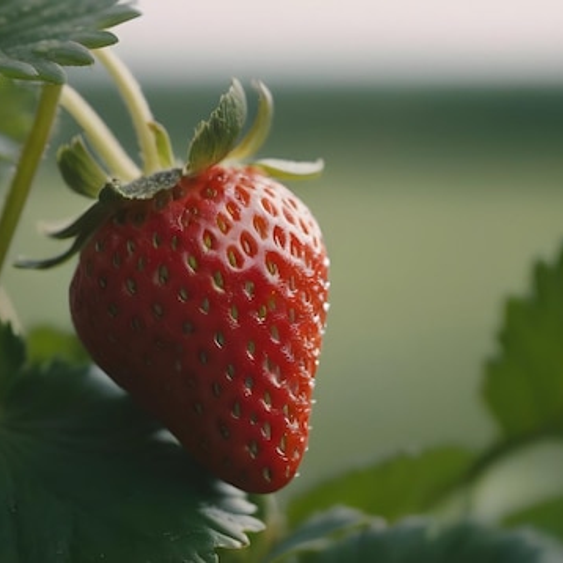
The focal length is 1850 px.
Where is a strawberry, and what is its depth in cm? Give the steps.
Location: (209, 309)
Endpoints: (162, 173), (269, 491)
Apparent size = sqrt((269 - 162)^2 + (491 - 173)^2) = 336 px
Real size ≈ 3.8 cm
Depth = focal length * real size / apparent size = 1850 * 3.8 / 336 = 20.9 cm
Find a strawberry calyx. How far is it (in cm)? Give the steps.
Location: (202, 158)
Endpoints: (16, 261), (271, 123)
Apparent size = sqrt((271 - 16)^2 + (261 - 123)^2) = 290 px
Real size ≈ 3.4 cm
Depth = focal length * real size / apparent size = 1850 * 3.4 / 290 = 21.7 cm
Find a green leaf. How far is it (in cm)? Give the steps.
Location: (389, 485)
Endpoints: (288, 510), (475, 458)
Apparent size = sqrt((475 - 288)^2 + (510 - 458)^2) = 194 px
Real size ≈ 3.1 cm
Depth = focal length * real size / apparent size = 1850 * 3.1 / 194 = 29.6 cm
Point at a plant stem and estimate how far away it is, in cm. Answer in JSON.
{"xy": [3, 241], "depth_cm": 22.2}
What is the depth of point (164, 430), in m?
0.222
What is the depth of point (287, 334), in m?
0.213
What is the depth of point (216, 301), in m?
0.210
